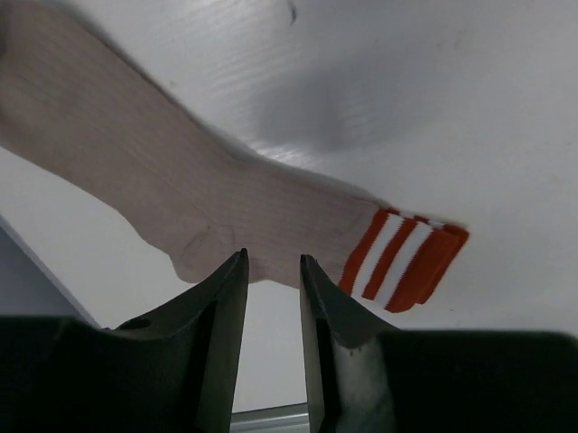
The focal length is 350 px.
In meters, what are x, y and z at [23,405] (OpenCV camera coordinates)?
(-0.022, 0.016, 0.030)

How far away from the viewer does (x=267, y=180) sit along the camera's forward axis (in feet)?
0.672

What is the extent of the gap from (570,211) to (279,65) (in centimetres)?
19.3

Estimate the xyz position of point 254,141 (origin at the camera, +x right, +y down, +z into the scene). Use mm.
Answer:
(-18, -43, 196)

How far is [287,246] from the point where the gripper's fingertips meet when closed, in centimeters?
7.8

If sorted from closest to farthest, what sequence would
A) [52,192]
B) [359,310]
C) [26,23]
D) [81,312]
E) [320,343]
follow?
[320,343]
[359,310]
[26,23]
[52,192]
[81,312]

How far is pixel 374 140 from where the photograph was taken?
19.3 centimetres

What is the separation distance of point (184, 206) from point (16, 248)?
5.37 inches

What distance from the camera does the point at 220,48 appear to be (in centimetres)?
17.0

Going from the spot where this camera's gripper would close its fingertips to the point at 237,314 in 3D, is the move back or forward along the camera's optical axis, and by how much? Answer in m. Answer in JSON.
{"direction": "back", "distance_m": 0.033}

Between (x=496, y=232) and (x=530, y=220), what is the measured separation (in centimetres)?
2.0

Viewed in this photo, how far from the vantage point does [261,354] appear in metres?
0.297

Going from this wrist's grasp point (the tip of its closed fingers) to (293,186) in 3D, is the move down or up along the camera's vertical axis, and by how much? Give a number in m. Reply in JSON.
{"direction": "up", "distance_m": 0.037}

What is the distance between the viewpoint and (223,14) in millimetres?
163

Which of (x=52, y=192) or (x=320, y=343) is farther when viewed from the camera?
(x=52, y=192)

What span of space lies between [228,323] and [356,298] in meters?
0.161

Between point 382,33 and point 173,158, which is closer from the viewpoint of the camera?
point 382,33

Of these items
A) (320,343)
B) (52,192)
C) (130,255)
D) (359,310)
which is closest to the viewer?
(320,343)

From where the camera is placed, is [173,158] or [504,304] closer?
[173,158]

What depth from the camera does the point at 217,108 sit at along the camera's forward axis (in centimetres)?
18.7

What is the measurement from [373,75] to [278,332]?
0.200 m

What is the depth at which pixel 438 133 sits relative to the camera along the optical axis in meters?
0.189

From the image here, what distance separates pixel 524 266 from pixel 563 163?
7.5cm

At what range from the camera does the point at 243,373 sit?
1.025 ft

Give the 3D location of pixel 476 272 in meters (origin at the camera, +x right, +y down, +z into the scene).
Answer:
(0.129, 0.037, 0.240)

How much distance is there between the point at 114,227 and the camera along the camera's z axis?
0.234 metres

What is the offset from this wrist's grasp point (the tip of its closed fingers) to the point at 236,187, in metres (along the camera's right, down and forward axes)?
(-0.024, -0.036, 0.058)
